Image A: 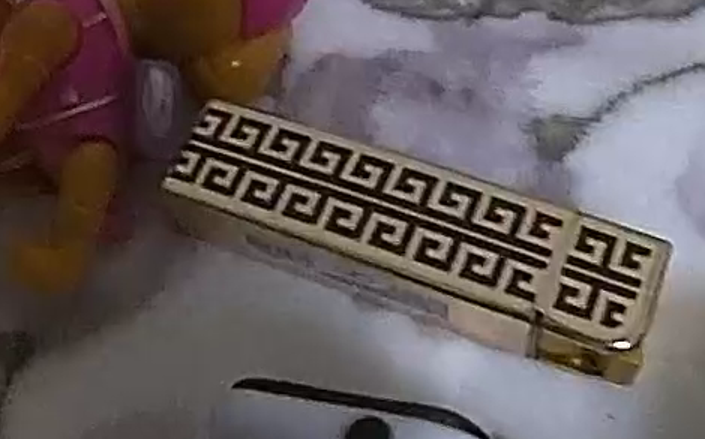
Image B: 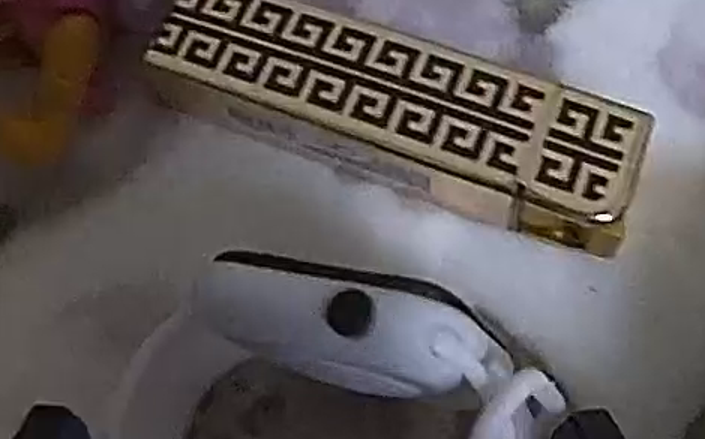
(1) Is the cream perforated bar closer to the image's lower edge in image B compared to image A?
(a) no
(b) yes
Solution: (a) no
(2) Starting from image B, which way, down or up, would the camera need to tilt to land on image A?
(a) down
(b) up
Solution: (b) up
